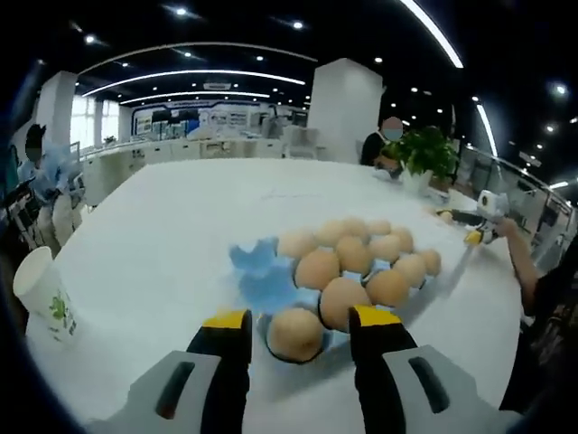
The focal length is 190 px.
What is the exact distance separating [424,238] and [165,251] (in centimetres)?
41.9

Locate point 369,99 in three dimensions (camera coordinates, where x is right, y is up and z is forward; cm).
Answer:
(144.0, 238.4, 301.2)

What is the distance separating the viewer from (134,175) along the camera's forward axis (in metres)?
0.554

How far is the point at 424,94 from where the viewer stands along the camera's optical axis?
9.567ft

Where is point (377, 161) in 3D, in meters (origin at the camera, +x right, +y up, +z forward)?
(0.481, 0.350, 1.022)

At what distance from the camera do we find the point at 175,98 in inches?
163.23

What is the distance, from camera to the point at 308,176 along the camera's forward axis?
710 millimetres

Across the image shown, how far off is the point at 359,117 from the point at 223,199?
3565 mm

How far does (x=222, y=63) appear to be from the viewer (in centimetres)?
313.4

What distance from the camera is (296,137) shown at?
9.121ft

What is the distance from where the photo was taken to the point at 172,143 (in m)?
1.951

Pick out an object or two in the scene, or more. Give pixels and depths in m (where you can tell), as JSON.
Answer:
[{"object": "table", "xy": [163, 217], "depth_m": 0.303}, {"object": "blue egg tray", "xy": [256, 277], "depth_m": 0.178}, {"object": "paper cup", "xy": [42, 291]}, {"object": "potted plant", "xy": [423, 145], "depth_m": 0.663}]

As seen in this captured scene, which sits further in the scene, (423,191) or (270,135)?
(270,135)

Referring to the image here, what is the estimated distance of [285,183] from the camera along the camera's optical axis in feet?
1.937

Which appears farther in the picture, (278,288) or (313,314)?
(278,288)

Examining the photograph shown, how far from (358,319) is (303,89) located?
5566 millimetres

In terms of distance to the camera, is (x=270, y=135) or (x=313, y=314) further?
(x=270, y=135)

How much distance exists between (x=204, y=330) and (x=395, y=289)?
0.150 m
